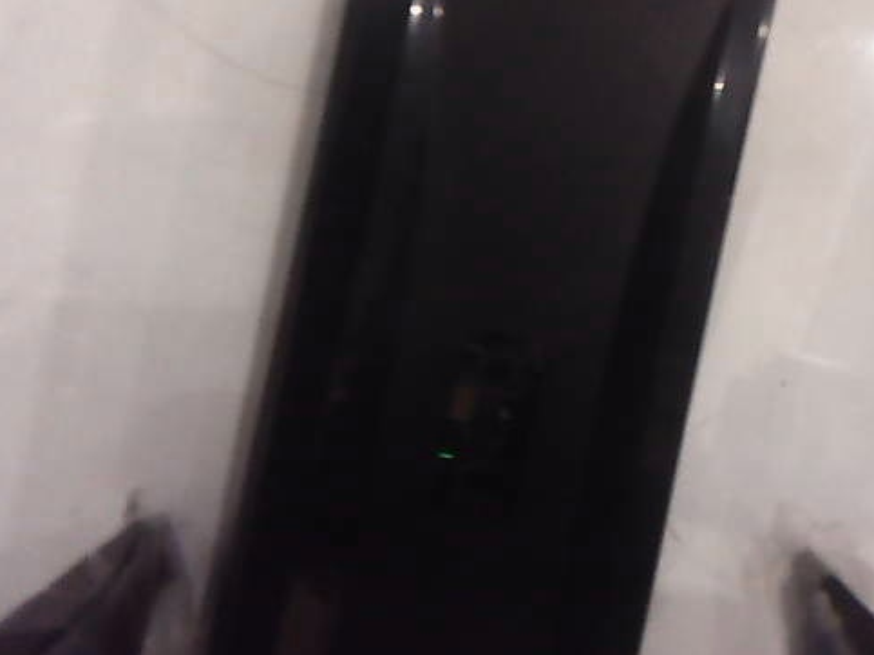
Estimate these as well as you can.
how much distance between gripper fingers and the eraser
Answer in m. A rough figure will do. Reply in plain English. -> approx 0.04 m
